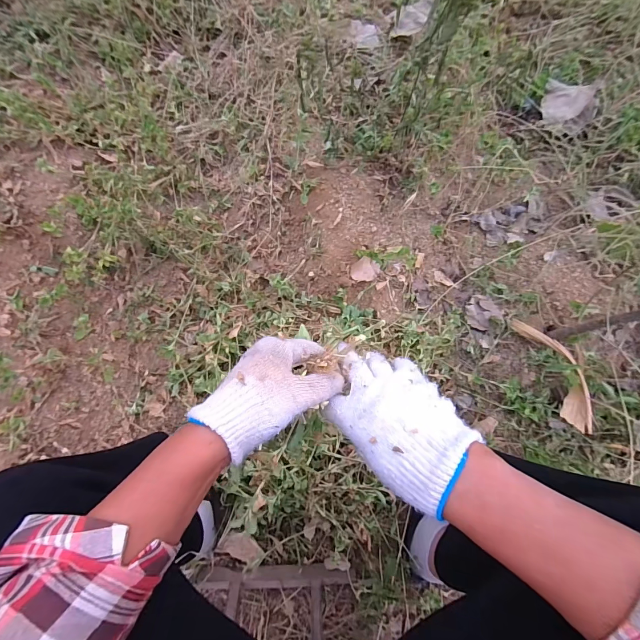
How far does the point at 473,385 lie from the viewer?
2.361ft

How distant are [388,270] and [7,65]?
0.885 m

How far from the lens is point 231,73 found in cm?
83.7

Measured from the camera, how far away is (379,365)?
322 mm

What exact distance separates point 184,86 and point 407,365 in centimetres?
85.2

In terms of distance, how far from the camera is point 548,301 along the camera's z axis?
28.44 inches

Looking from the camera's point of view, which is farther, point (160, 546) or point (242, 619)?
point (242, 619)

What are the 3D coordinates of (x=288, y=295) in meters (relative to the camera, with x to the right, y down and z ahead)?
(-0.067, -0.051, 0.724)

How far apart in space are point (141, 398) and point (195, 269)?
27.0 centimetres

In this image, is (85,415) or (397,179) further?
(397,179)

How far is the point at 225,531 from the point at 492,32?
1.388m

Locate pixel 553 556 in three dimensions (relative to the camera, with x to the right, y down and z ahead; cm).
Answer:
(13.8, 13.9, 20.3)

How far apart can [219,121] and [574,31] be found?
94.5cm

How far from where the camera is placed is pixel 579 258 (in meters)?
0.789

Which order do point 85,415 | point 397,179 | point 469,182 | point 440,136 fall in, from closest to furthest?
point 85,415 < point 440,136 < point 397,179 < point 469,182

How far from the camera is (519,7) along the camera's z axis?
0.976 m

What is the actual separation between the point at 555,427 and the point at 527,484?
1.771 ft

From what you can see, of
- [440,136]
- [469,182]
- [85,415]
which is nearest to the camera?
[85,415]

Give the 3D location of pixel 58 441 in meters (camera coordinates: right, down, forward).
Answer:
(-0.430, 0.200, 0.566)

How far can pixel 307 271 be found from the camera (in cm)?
72.5

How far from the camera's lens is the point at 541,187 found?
2.990 ft

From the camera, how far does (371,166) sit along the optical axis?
2.492 ft
